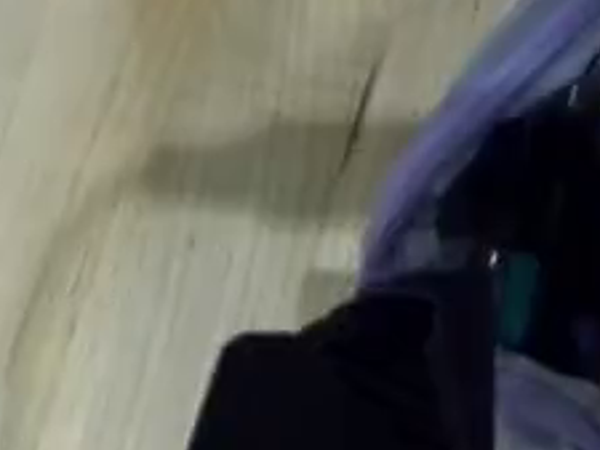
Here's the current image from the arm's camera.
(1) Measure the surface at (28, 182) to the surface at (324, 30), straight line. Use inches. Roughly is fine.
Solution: The distance from the surface at (28, 182) to the surface at (324, 30) is 4 inches.
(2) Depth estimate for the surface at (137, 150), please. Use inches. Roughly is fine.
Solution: From the lens, the surface at (137, 150) is about 11 inches away.
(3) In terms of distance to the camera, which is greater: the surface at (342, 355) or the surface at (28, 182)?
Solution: Of the surface at (342, 355) and the surface at (28, 182), the one sitting further away is the surface at (28, 182).
